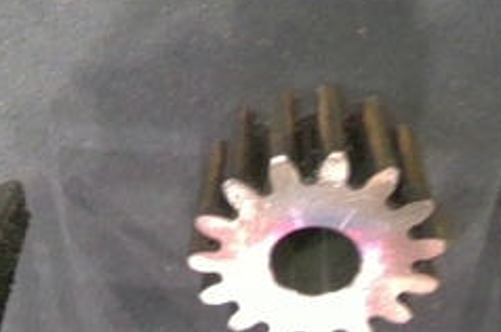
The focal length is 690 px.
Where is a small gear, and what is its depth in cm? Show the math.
Pixel: (316, 249)
Endpoints: (188, 262), (426, 186)
Size in pixels = sqrt((426 - 188)**2 + (262 - 186)**2) = 250 px
Actual size ~ 3.9 cm
Distance = focal length * actual size / size in pixels = 690 * 3.9 / 250 = 10.8 cm
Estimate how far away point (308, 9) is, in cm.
11.3
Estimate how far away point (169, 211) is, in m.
0.14
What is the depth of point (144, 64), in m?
0.12
